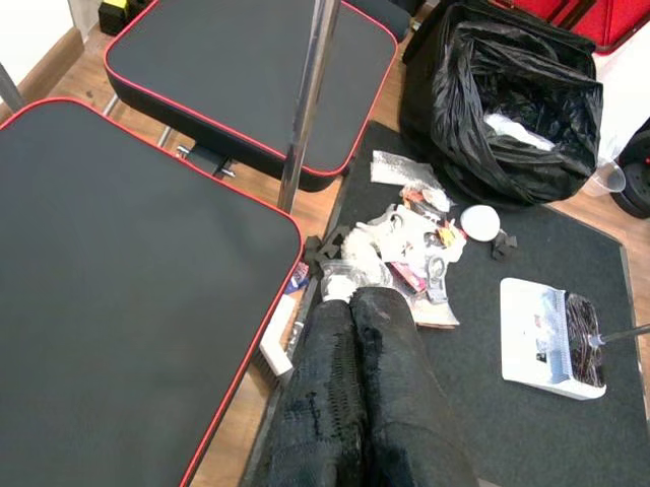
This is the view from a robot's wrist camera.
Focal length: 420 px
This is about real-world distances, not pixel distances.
dist the spot at pixel 264,132 to the spot at pixel 571,149:
39.4 inches.
dist the spot at pixel 573,93 to the spot at pixel 609,381:
30.6 inches.
dist the spot at pixel 618,210 to the spot at pixel 503,118:
24.6 inches.
the spot at pixel 503,118 depth (from camera):
43.8 inches.
deeper object, the spot at pixel 618,210 vs the spot at pixel 571,149:
The spot at pixel 618,210.
the spot at pixel 264,132 observed depth:
17.4 inches.
